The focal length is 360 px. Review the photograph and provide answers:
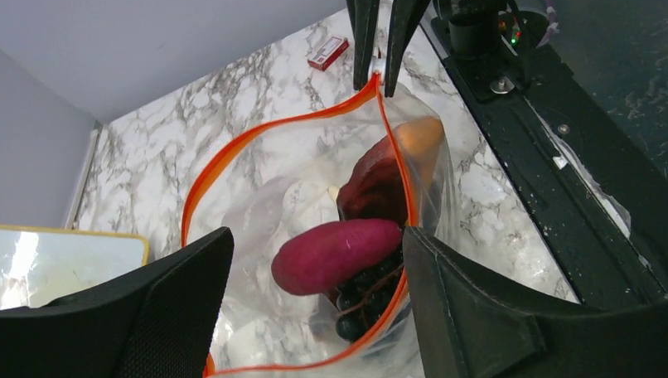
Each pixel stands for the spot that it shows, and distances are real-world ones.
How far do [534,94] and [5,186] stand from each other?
0.839 meters

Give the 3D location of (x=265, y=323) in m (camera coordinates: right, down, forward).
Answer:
(-0.081, 0.160, 0.425)

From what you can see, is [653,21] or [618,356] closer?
[618,356]

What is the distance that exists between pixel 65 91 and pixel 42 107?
0.221 ft

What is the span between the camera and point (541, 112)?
427 mm

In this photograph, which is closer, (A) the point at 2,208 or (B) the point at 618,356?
(B) the point at 618,356

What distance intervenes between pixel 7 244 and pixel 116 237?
0.120m

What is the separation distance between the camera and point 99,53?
28.75 inches

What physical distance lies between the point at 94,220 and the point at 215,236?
0.654 m

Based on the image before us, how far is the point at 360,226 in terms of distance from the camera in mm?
237

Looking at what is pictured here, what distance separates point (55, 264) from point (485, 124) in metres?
0.585

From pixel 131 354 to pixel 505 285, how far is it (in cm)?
8.4

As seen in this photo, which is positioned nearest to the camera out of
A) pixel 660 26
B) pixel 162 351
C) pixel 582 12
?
pixel 162 351

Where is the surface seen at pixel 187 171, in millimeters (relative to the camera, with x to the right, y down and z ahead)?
(-253, -31, 621)

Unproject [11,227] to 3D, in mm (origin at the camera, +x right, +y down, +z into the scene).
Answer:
(-425, 51, 469)

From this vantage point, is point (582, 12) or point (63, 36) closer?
point (582, 12)

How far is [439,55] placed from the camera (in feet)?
1.773

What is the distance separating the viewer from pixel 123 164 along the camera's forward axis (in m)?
0.704

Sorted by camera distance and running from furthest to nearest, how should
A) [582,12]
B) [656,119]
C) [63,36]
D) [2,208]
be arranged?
1. [63,36]
2. [2,208]
3. [582,12]
4. [656,119]

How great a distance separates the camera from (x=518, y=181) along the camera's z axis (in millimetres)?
400

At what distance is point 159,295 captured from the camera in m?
0.085

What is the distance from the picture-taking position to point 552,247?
0.354 meters

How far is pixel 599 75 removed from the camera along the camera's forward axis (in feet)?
1.394
